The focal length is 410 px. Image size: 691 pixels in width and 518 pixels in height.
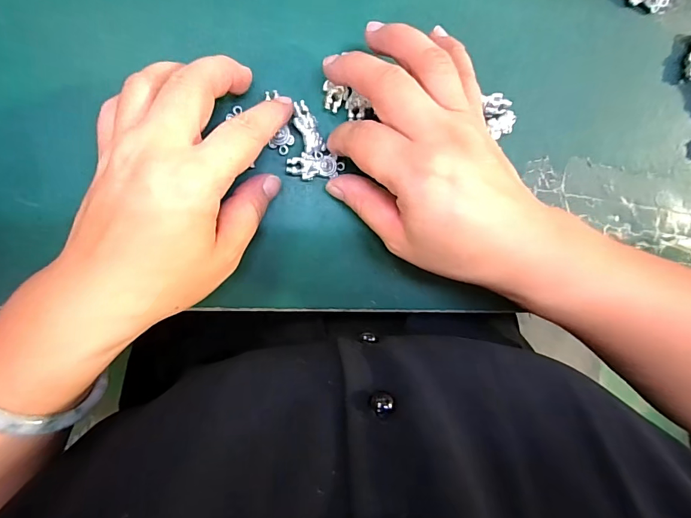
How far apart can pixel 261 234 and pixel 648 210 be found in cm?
25.6

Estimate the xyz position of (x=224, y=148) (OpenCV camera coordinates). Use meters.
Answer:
(-0.054, -0.049, 0.181)

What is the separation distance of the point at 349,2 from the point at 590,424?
9.70 inches

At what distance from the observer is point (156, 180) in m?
0.17

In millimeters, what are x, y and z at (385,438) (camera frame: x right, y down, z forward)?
(14, 66, 152)

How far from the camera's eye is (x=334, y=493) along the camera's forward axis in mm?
139

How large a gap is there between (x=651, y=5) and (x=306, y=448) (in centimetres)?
32.6

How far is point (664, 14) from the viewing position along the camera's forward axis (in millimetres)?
268

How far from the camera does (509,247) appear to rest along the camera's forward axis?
7.79 inches

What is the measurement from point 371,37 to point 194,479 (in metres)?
0.21

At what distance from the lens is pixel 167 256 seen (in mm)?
172

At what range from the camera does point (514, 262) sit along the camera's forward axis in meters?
0.20

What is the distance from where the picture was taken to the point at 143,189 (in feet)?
0.55

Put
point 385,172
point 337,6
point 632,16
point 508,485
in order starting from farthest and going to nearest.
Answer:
point 632,16
point 337,6
point 385,172
point 508,485

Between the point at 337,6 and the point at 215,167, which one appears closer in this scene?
the point at 215,167

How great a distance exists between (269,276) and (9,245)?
138 millimetres

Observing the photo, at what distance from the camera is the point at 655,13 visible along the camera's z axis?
0.27m

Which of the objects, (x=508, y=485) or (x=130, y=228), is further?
(x=130, y=228)

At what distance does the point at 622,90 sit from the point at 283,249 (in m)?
0.24

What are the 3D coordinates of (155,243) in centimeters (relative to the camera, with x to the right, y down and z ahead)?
(-8.0, -0.7, 17.0)

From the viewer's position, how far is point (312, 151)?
23.2 centimetres

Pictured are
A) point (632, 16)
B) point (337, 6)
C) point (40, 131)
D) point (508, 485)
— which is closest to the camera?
point (508, 485)

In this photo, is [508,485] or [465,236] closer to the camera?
[508,485]
